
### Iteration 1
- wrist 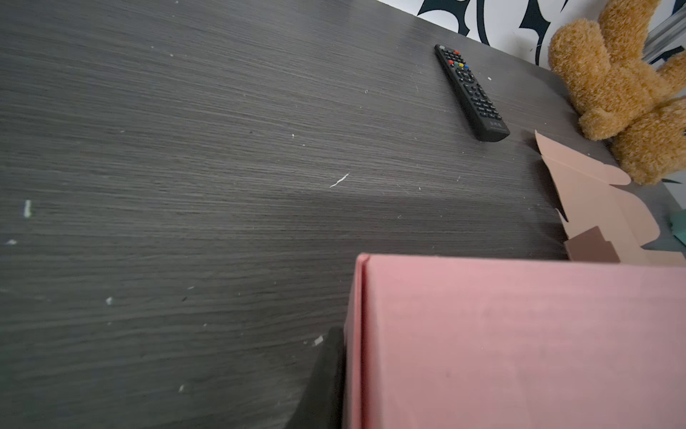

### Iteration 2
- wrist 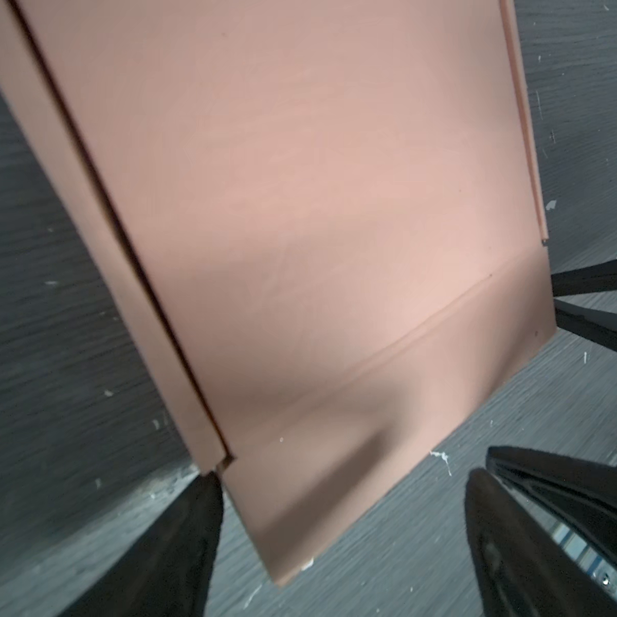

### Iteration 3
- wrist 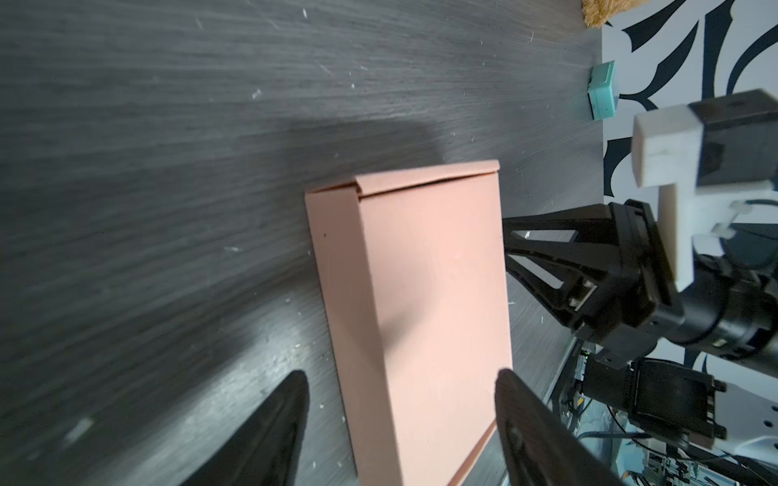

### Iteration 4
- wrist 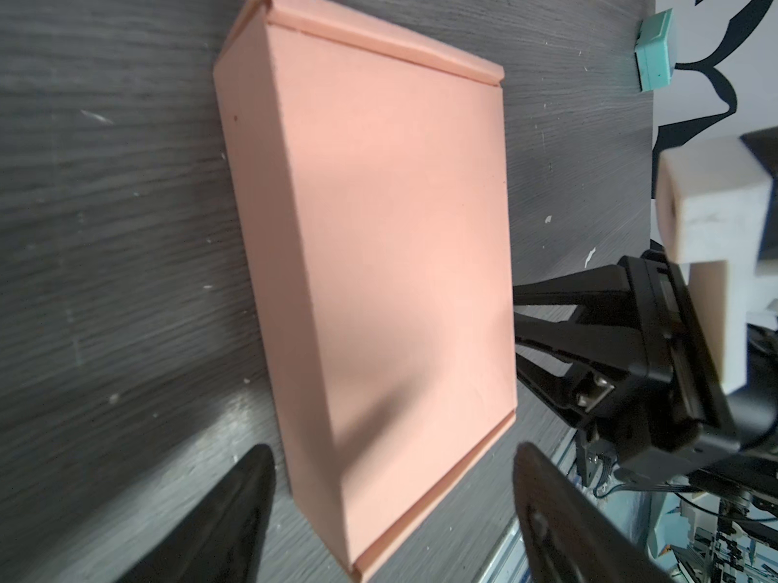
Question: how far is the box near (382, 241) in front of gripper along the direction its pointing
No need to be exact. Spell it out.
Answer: three centimetres

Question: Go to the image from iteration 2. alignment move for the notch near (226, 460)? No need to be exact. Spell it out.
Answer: left three centimetres and up two centimetres

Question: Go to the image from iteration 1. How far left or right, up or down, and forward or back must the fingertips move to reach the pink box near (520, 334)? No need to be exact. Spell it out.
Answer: right four centimetres, up three centimetres and back two centimetres

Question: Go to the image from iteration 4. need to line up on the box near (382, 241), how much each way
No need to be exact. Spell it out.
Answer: left zero centimetres and up five centimetres

